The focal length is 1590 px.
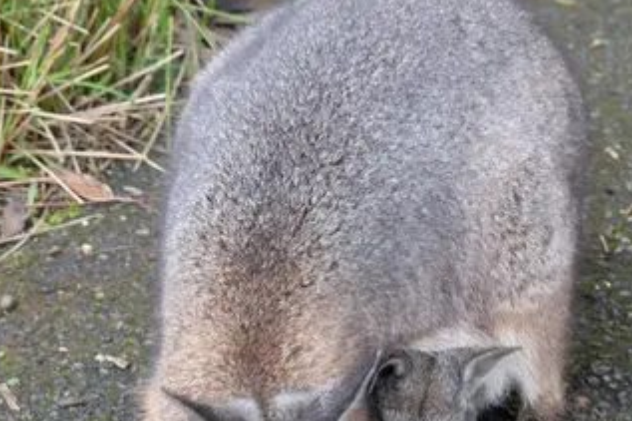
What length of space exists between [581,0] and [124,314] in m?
2.45

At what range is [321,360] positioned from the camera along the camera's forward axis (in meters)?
3.72

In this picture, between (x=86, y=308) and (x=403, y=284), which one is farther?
(x=86, y=308)

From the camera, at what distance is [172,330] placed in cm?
390

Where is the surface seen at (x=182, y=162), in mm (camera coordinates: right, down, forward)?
(-360, -129, 4308)

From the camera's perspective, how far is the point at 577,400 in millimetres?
4573

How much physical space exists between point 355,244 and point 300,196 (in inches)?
7.1

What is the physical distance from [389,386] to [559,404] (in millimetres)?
682

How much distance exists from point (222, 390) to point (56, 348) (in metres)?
1.12

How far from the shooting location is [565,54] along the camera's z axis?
16.0 ft

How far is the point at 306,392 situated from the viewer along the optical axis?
362cm

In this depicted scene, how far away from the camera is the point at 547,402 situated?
14.4 feet

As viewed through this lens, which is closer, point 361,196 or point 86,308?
point 361,196

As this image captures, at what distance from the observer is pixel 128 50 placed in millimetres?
5652

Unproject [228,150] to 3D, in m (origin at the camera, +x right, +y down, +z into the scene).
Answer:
(-0.22, -0.15, 4.04)

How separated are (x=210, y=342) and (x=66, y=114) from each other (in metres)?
1.83

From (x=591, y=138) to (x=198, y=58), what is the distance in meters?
1.39

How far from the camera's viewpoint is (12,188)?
5.19m

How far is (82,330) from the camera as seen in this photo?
471cm

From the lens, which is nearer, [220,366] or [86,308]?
[220,366]

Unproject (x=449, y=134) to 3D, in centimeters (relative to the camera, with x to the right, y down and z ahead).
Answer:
(35, -20, 414)
